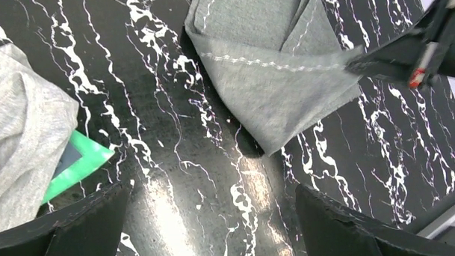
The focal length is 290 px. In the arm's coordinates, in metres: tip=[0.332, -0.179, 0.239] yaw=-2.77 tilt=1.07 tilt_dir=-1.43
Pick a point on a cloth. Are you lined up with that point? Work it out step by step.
Cloth: at (259, 31)
Where the gripper would land if lowered straight down: (142, 193)
Gap right in the image ≈ 0.161 m
Gap up in the image ≈ 0.252 m
Image right, in the arm's axes = (cos(yaw), sin(yaw)) = (cos(-2.77), sin(-2.77)) = (-0.932, -0.363)
Image up, in the arm's axes = (-sin(yaw), cos(yaw)) = (0.363, -0.932)
Move = gap right × image right + gap up × image up = 0.161 × (-0.932, -0.363) + 0.252 × (0.363, -0.932) = (-0.059, -0.293) m
Target = tip + move = (0.332, -0.179) + (-0.059, -0.293) = (0.273, -0.472) m
Length of the move = √((-0.059)² + (-0.293)²) = 0.299 m
Lined up (within 0.02 m)? 0.299 ≥ 0.02, so no
